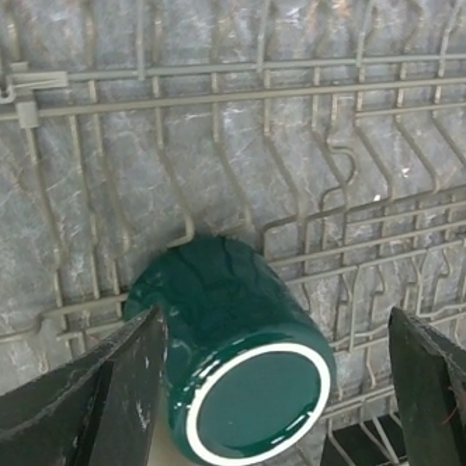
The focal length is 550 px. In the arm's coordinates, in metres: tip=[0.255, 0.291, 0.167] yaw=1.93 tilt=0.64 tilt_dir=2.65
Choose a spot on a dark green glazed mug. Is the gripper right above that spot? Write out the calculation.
Dark green glazed mug: at (250, 369)
Going straight down, the gripper lands at: (126, 168)
Error right in the image ~ 0.019 m
Error up in the image ~ -0.066 m
Image right, in the arm's axes = (cos(yaw), sin(yaw)) = (cos(1.93), sin(1.93)) = (-0.352, 0.936)
Image up, in the arm's axes = (-sin(yaw), cos(yaw)) = (-0.936, -0.352)
Move = error right * image right + error up * image up = 0.019 * (-0.352, 0.936) + (-0.066) * (-0.936, -0.352) = (0.055, 0.041) m
Target = tip + move = (0.255, 0.291) + (0.055, 0.041) = (0.310, 0.332) m
Distance to move = sqrt(0.055**2 + 0.041**2) = 0.069 m
Lined up (within 0.02 m)? 0.069 >= 0.02, so no
